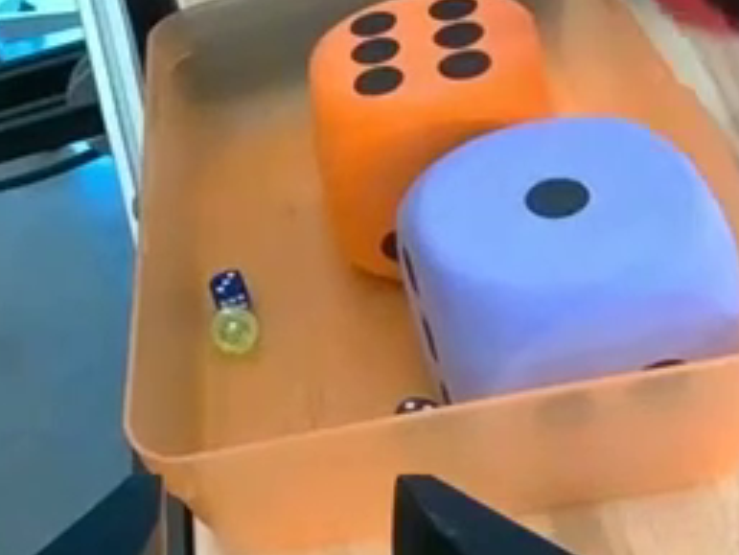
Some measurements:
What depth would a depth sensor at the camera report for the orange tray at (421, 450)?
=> 25.5 cm
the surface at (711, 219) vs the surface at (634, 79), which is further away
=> the surface at (634, 79)
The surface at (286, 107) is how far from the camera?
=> 47.0 cm
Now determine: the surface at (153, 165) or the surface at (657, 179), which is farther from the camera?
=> the surface at (153, 165)
